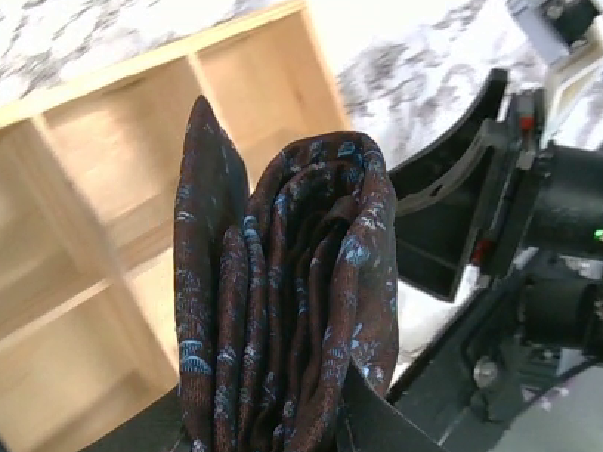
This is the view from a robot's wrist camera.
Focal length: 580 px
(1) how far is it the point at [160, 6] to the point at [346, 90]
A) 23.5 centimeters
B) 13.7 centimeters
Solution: B) 13.7 centimeters
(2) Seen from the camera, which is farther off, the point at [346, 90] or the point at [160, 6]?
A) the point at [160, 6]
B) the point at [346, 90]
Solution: B) the point at [346, 90]
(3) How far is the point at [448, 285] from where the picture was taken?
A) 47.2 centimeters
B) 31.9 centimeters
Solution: B) 31.9 centimeters
